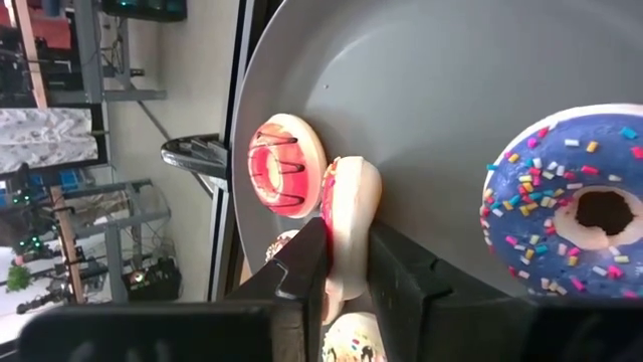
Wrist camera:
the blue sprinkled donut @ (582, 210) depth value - 7.8 centimetres
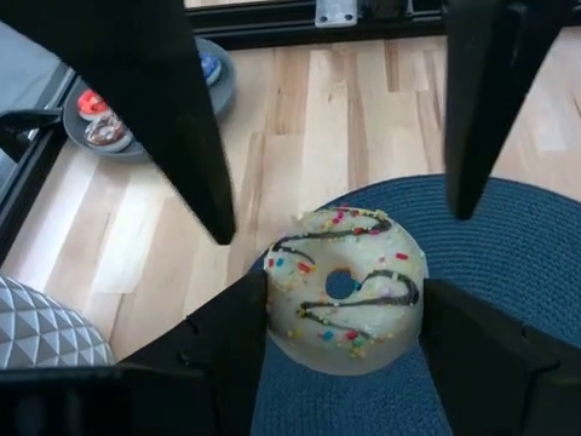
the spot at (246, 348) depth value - 7.7 centimetres
